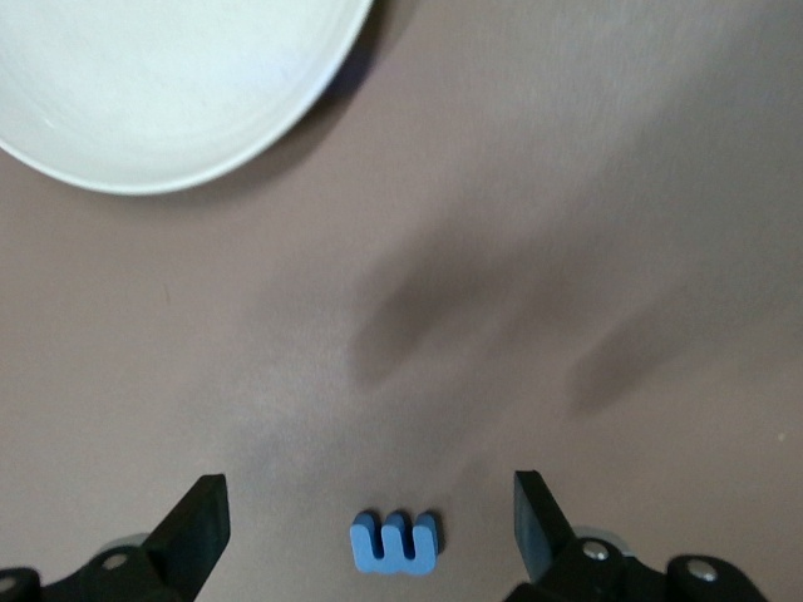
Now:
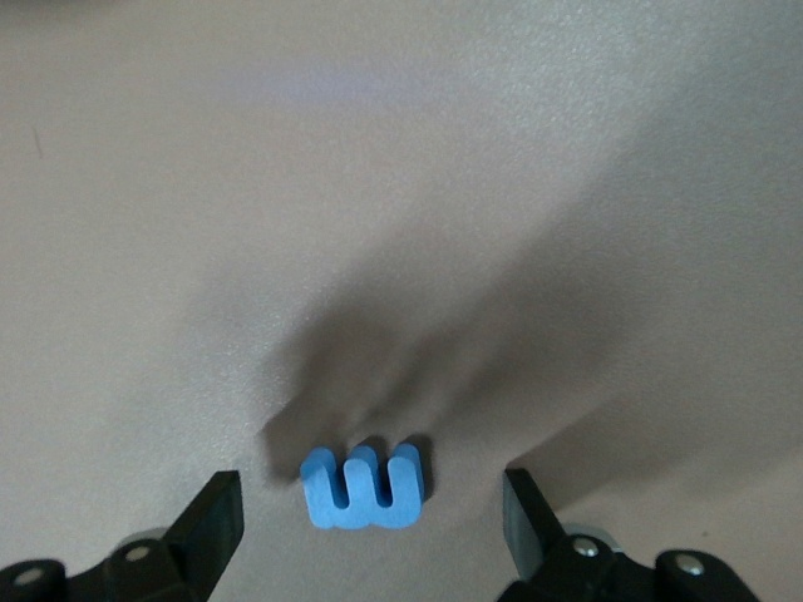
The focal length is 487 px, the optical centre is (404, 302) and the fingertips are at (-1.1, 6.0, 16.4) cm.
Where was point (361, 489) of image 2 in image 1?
[393, 546]
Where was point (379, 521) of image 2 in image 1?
[405, 569]
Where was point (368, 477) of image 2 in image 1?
[398, 537]
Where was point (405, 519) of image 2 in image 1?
[424, 569]
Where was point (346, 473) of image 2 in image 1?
[383, 534]
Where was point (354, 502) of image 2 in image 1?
[387, 555]
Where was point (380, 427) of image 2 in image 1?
[408, 501]
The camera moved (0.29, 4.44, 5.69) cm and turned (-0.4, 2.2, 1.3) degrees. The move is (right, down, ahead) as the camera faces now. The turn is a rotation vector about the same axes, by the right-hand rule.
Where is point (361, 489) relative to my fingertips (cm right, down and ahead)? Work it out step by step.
Match in image 1: (393, 546)
Lens distortion: small
Without the rotation = (393, 546) rotated by (0.4, -2.2, -1.3) degrees = (380, 542)
Disparity in y = 542 - 489 = 53 px
Pixels from centre = 542 - 302 = 240 px
Depth = (focal length × move down - pixels from centre × move ahead) / disparity = (487 × 4.44 - 240 × 5.69) / 53 = (2162.28 - 1365.6) / 53 = 796.68 / 53 = 15.0 cm
Right of the camera = (x - centre x) × depth / focal length = (361 - 404) × 15.0 / 487 = -1.3 cm
Down from the camera = (y - centre y) × depth / focal length = (489 - 302) × 15.0 / 487 = 5.8 cm
From the fingertips = (right, down, depth) - fingertips = (-1.3, 5.8, 15.0) - (-1.1, 6.0, 16.4) = (-0.2, -0.2, -1.4) cm
Would closing now pinch that exact spot? yes
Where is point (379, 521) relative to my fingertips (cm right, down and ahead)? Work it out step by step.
Match in image 1: (405, 569)
Lens distortion: small
Without the rotation = (405, 569) rotated by (0.4, -2.2, -1.3) degrees = (392, 565)
Disparity in y = 565 - 521 = 44 px
Pixels from centre = 565 - 302 = 263 px
Depth = (focal length × move down - pixels from centre × move ahead) / disparity = (487 × 4.44 - 263 × 5.69) / 44 = (2162.28 - 1496.47) / 44 = 665.81 / 44 = 15.1 cm
Right of the camera = (x - centre x) × depth / focal length = (379 - 404) × 15.1 / 487 = -0.8 cm
Down from the camera = (y - centre y) × depth / focal length = (521 - 302) × 15.1 / 487 = 6.8 cm
From the fingertips = (right, down, depth) - fingertips = (-0.8, 6.8, 15.1) - (-1.1, 6.0, 16.4) = (0.3, 0.8, -1.3) cm
Would closing now pinch that exact spot? yes
